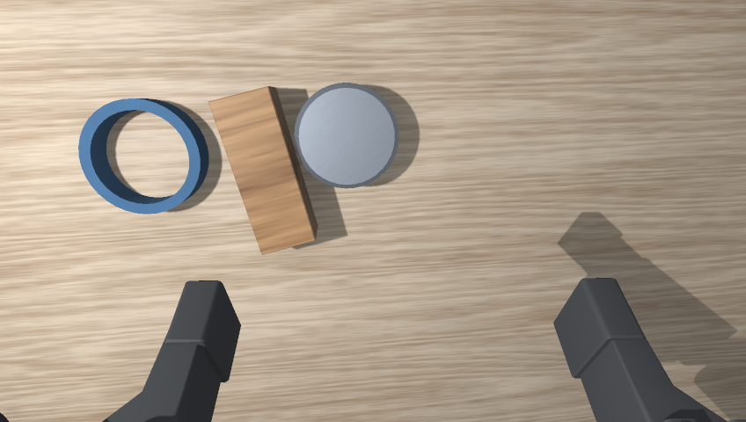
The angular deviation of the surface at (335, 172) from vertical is 90 deg.
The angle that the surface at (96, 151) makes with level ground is 90 deg.
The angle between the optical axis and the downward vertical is 16 deg.
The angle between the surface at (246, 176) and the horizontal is 0 deg.
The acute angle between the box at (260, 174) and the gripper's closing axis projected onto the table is 76 deg.
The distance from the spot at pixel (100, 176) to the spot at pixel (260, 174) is 13 cm.
